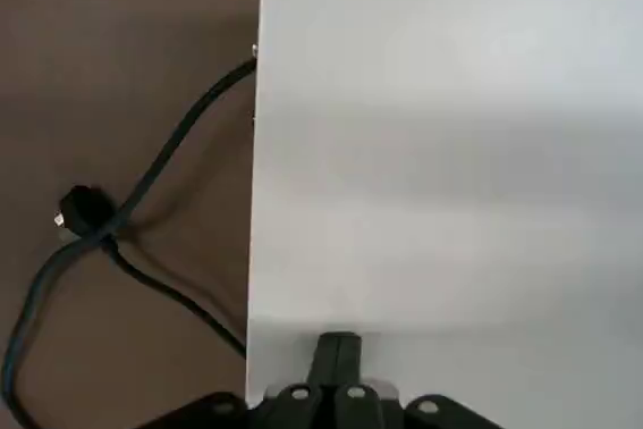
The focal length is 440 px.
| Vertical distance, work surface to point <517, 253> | 8 inches |
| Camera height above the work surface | 14 inches |
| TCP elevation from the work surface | 8 inches |
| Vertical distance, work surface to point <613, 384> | 8 inches |
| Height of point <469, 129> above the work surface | 8 inches |
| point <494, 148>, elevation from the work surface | 8 inches |
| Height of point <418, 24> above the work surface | 8 inches |
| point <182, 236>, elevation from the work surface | 0 inches |
